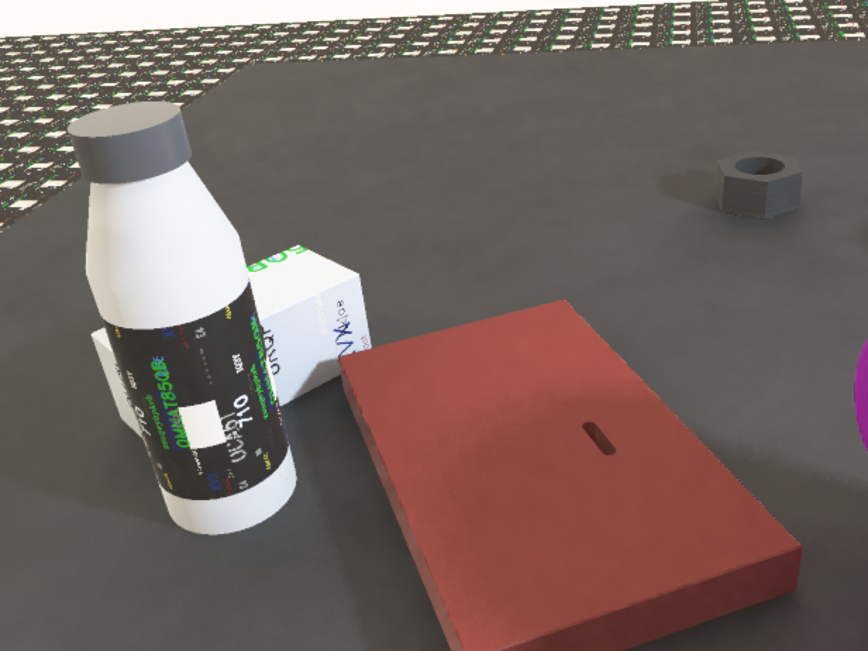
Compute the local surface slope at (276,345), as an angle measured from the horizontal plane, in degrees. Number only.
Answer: 90
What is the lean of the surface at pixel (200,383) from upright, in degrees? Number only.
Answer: 0
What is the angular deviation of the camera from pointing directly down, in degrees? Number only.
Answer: 60
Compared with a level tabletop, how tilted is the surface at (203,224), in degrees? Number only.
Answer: 70
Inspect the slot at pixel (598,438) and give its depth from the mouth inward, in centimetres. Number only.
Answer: 0.6
